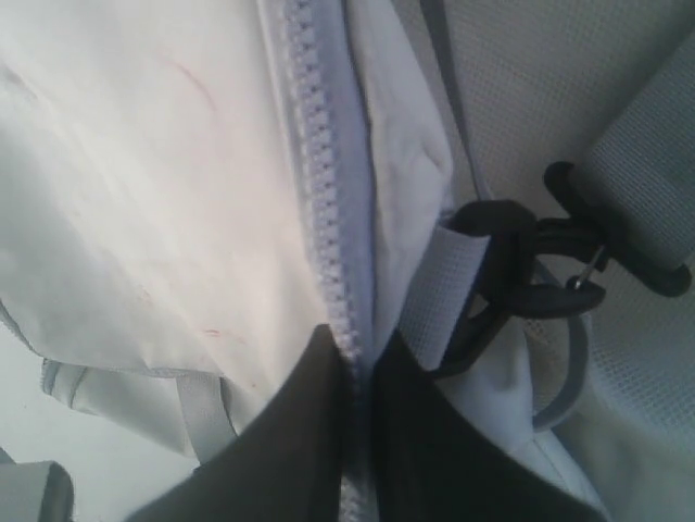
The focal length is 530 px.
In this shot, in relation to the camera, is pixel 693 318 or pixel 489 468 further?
pixel 693 318

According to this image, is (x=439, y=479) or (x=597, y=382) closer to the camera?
(x=439, y=479)

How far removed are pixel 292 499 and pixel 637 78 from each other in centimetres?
15.4

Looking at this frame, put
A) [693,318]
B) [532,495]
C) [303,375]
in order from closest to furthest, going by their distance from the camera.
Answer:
[532,495] < [303,375] < [693,318]

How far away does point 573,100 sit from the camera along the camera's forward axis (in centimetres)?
16.9

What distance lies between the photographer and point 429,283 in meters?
0.116

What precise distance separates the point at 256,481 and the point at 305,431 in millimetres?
14

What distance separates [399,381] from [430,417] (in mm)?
10

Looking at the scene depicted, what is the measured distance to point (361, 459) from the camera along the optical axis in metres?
0.102

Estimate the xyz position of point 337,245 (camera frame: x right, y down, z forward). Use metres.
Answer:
(-0.002, 0.002, 0.099)

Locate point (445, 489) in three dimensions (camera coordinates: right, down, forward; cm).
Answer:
(1.2, 3.0, 6.3)

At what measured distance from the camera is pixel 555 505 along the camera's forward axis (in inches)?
2.33

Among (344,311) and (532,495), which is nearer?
(532,495)

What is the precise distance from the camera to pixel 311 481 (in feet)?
0.220

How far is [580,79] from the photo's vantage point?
6.51 inches

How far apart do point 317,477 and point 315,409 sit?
0.72 inches

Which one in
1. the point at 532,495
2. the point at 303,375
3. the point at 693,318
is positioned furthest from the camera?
the point at 693,318

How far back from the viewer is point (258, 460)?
7.0 centimetres

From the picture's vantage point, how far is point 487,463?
0.070 meters

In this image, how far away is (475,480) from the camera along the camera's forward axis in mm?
65

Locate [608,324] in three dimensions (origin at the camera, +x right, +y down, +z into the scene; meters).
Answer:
(0.084, 0.029, 0.173)

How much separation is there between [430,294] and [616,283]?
8.7cm
